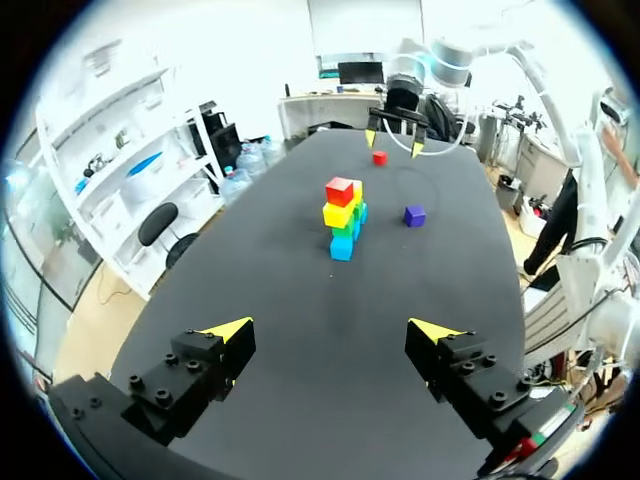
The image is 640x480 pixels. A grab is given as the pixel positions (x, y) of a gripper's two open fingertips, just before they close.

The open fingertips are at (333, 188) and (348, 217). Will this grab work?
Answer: Yes

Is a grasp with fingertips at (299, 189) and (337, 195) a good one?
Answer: No

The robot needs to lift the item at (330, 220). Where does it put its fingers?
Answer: [[323, 193], [367, 199]]

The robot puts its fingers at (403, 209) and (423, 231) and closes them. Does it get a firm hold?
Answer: Yes

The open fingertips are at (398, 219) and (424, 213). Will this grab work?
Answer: Yes

